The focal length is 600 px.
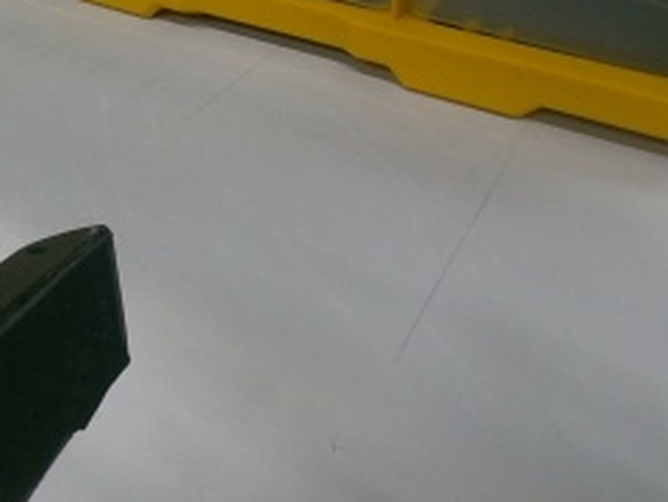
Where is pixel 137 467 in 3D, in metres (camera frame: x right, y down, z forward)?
(-0.045, 0.049, 0.140)

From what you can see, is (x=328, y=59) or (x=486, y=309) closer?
(x=486, y=309)

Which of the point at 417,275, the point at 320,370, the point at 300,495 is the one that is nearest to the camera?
the point at 300,495

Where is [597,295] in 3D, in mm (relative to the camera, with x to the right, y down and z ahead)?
(75, 13, 168)

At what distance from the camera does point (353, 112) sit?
0.236 m

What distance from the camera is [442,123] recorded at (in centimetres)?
22.9

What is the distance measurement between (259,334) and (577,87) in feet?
0.458

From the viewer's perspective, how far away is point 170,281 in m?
0.178

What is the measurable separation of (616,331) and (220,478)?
10.8cm

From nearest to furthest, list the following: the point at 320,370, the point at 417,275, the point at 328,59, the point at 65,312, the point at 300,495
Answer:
the point at 65,312 → the point at 300,495 → the point at 320,370 → the point at 417,275 → the point at 328,59

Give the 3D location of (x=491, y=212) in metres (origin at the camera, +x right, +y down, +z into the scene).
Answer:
(0.052, -0.013, 0.194)

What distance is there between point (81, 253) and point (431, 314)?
105 mm

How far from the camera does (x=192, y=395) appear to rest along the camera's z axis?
0.500ft

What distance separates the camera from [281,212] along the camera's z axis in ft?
0.648

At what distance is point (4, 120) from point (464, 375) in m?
0.201

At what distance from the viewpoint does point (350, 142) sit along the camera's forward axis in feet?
0.727

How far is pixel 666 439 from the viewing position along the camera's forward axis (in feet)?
0.453

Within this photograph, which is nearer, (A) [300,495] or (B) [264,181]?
(A) [300,495]

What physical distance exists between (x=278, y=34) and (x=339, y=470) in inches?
8.28

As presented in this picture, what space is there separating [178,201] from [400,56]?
10.4 cm

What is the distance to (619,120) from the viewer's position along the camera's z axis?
0.207 metres

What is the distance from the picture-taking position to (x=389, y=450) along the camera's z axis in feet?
0.459
